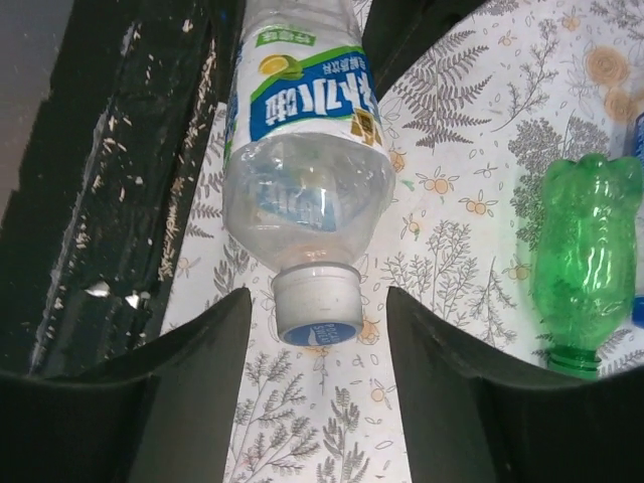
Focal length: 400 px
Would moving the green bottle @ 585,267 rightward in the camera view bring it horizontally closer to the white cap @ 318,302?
No
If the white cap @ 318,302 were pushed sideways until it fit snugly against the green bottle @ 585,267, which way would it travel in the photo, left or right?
Right
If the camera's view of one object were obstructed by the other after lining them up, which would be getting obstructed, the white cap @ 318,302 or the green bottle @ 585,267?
The green bottle
